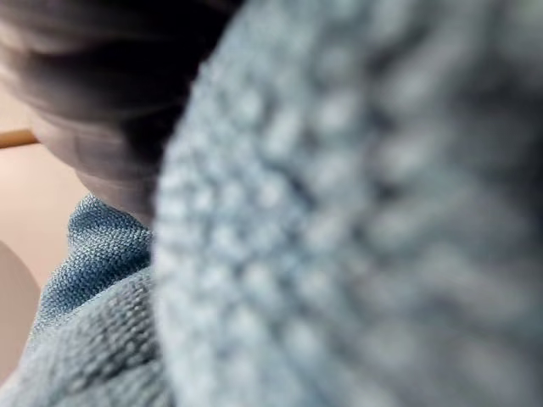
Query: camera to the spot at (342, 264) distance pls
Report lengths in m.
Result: 0.032
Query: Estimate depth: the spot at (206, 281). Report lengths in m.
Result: 0.041
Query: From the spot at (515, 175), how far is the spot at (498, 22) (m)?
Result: 0.016
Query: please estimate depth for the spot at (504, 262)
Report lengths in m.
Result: 0.025
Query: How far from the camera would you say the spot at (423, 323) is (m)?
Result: 0.028
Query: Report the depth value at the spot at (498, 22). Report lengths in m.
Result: 0.025
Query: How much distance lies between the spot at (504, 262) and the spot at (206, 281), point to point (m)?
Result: 0.037
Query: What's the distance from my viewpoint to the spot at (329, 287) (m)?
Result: 0.032
